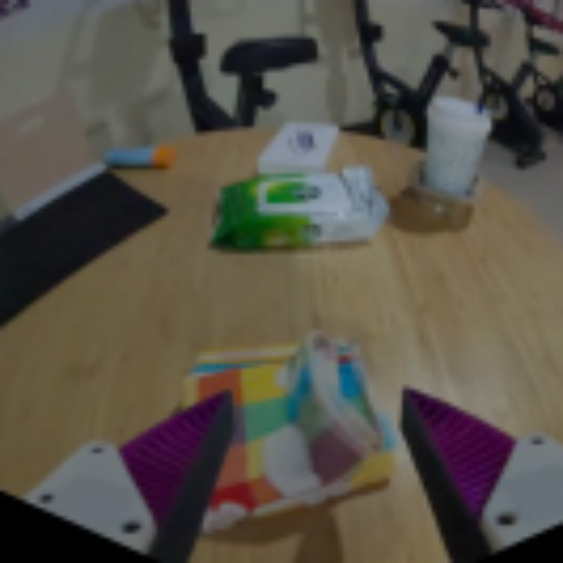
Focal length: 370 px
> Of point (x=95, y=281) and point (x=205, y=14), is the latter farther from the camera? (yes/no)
yes
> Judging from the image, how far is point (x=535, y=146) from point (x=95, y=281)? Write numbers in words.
three hundred nineteen centimetres
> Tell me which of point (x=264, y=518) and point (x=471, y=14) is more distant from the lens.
point (x=471, y=14)
